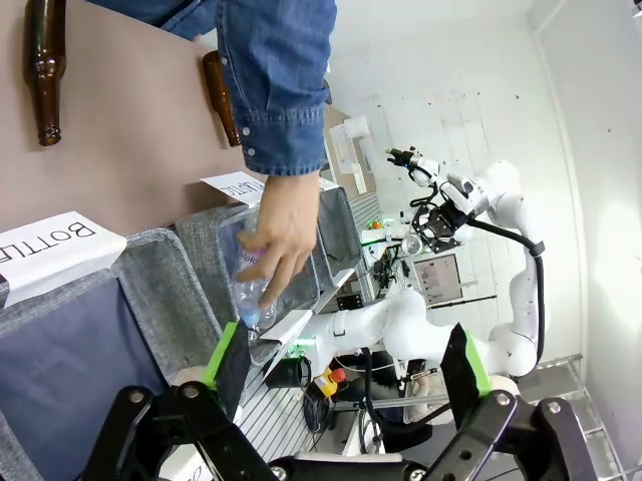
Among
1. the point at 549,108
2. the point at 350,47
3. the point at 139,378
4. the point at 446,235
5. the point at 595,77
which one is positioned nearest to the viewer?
the point at 139,378

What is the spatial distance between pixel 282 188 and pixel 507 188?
0.701 m

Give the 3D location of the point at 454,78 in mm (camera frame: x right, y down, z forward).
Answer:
(1124, -1405, 2697)

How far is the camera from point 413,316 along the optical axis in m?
0.881

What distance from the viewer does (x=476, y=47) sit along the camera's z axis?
2566 millimetres

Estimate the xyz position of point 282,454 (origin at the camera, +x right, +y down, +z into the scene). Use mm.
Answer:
(-104, 563, 867)

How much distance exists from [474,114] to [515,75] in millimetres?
522

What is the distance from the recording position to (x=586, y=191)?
2.298 meters

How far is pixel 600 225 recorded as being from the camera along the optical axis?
2.162 meters

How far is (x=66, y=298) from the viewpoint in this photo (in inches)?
12.28

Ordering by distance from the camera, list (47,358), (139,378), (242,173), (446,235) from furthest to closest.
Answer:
(446,235)
(242,173)
(139,378)
(47,358)

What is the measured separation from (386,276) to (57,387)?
225.0 centimetres

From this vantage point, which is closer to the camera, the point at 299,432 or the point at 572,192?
the point at 299,432

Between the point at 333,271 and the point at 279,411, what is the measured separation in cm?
41.0

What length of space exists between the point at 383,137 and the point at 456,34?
1.151m

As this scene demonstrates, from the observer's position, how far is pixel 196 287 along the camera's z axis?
1.266ft

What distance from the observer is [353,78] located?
9.790ft

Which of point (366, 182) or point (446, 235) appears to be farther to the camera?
point (366, 182)

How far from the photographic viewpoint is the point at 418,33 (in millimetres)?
2704

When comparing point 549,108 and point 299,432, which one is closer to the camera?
point 299,432

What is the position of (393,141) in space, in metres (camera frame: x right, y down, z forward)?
(0.622, -0.892, 2.992)

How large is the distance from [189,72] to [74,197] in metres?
0.352

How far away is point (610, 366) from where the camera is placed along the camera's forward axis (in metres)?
2.050
